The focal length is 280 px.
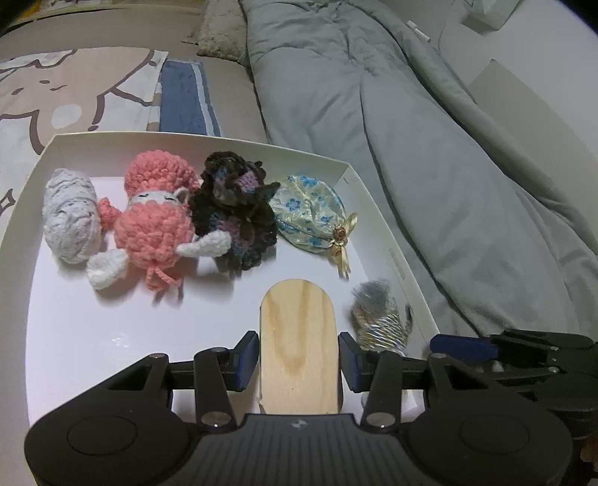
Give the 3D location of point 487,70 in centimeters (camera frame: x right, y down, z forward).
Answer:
(56.4, -61.2, 52.0)

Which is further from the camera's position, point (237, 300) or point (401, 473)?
point (237, 300)

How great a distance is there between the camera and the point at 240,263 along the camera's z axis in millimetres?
208

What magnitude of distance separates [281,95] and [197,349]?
1.263ft

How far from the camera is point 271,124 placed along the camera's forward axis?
1.219ft

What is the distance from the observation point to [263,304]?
15.2cm

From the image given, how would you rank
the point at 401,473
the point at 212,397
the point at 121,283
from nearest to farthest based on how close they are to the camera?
the point at 401,473 < the point at 212,397 < the point at 121,283

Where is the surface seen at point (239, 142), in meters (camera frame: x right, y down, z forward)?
(-0.056, -0.123, 0.237)

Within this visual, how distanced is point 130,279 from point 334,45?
1.906 feet

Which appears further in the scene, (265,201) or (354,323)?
(354,323)

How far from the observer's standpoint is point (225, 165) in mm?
180

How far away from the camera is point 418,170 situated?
27.0 centimetres

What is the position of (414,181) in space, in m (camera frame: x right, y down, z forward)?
(0.122, -0.097, 0.267)

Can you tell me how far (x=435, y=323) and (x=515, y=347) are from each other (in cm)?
7.6

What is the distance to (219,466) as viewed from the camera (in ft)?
0.146

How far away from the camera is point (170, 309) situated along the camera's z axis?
0.585 ft

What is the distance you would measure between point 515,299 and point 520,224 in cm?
13.3

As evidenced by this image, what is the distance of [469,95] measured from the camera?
21.71 inches

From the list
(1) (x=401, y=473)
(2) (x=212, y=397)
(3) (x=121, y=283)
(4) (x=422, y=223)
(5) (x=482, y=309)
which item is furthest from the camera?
(4) (x=422, y=223)

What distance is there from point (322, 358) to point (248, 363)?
39 millimetres

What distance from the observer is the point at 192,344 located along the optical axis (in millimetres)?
173

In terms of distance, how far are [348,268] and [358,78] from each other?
33.9 centimetres
